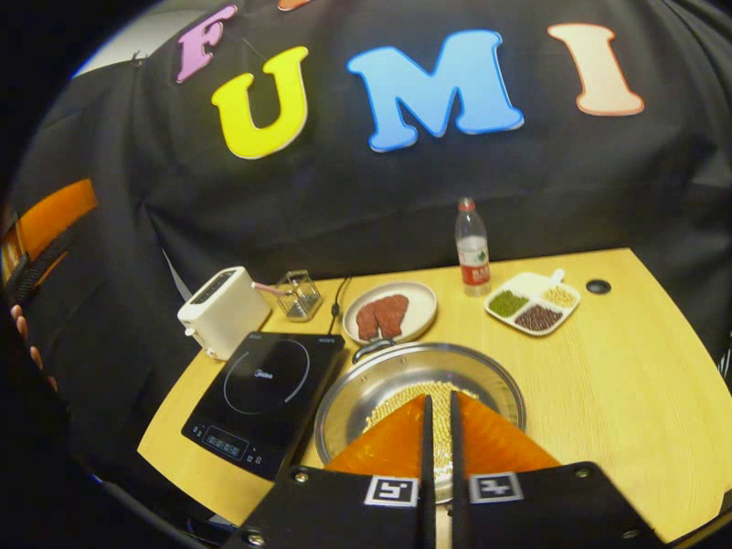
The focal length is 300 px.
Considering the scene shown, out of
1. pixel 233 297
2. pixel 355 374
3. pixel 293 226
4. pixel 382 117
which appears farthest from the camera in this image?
pixel 293 226

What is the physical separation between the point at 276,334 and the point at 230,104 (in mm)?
672

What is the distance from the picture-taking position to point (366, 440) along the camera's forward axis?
3.88 inches

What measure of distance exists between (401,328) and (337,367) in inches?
6.17

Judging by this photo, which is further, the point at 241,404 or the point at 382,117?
the point at 382,117

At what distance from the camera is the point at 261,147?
0.659 m

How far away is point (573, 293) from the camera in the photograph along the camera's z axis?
45.8 cm

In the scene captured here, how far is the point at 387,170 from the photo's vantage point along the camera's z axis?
626mm

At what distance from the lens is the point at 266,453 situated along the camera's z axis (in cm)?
33.0

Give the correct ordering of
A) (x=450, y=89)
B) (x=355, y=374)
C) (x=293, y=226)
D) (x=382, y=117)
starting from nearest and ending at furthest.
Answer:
(x=355, y=374)
(x=450, y=89)
(x=382, y=117)
(x=293, y=226)

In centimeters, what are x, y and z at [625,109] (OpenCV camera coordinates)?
(50.6, -40.9, 33.0)

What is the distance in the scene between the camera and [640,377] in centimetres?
25.8

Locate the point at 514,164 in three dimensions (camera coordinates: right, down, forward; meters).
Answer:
(0.300, -0.268, 0.520)

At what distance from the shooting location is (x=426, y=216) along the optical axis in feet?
2.185

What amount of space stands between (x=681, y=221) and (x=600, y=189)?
0.840ft

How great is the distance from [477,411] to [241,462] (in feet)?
1.322

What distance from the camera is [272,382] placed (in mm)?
462

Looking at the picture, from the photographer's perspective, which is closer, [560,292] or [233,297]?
[560,292]

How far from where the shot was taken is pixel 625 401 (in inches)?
9.65

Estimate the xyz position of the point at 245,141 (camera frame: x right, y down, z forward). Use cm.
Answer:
(-33.9, -38.6, 65.5)

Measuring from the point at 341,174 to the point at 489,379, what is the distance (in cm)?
58.3

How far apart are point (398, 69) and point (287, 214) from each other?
1.608 ft

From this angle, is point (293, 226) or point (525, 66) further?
point (293, 226)
